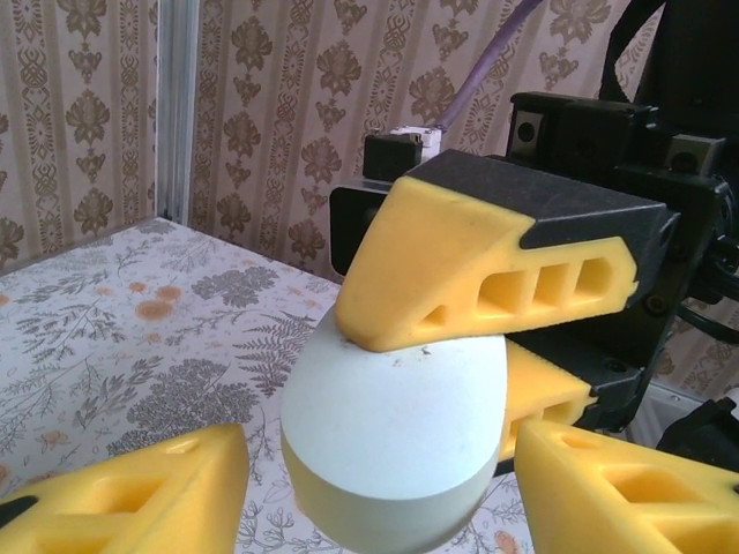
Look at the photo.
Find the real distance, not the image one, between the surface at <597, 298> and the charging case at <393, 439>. 2.3 inches.
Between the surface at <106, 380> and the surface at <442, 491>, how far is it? 17.8 inches.
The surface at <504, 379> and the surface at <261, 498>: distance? 13.3 inches.
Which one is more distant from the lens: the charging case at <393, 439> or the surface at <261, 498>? The surface at <261, 498>.
